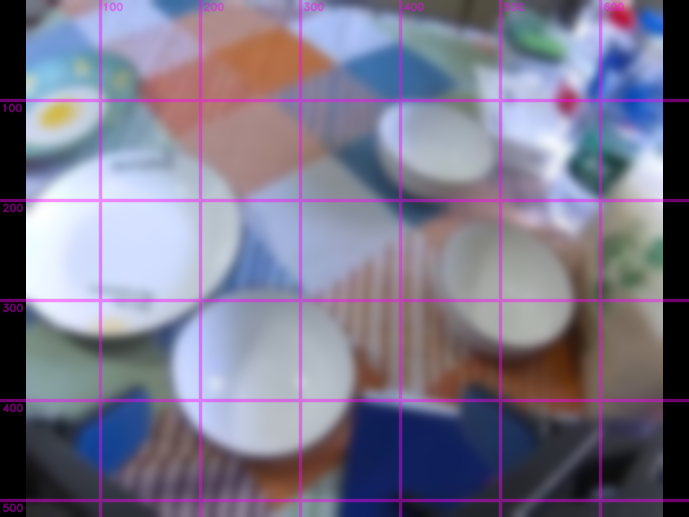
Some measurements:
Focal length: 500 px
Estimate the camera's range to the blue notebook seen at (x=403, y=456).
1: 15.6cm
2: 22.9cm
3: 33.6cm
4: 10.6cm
3

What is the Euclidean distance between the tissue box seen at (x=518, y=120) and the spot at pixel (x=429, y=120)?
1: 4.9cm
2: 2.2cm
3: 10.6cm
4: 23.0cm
3

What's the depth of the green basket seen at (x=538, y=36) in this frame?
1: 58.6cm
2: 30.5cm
1

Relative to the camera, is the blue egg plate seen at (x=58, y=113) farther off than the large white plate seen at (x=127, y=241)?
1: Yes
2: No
1

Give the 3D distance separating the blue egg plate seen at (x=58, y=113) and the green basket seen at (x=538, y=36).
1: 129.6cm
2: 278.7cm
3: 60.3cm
3

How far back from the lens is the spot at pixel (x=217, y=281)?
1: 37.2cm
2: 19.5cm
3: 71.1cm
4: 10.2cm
1

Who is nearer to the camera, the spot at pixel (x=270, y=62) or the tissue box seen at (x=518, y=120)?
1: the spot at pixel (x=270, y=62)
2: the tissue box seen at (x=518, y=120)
2

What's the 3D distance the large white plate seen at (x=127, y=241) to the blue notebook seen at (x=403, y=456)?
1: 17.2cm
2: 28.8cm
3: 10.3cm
2

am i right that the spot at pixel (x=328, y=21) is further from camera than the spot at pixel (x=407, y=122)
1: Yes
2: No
1

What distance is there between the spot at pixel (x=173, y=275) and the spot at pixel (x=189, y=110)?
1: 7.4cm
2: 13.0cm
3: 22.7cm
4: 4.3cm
3

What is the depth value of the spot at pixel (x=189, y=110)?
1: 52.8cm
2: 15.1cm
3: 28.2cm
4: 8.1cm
1

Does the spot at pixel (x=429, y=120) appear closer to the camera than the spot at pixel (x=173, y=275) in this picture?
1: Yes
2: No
2

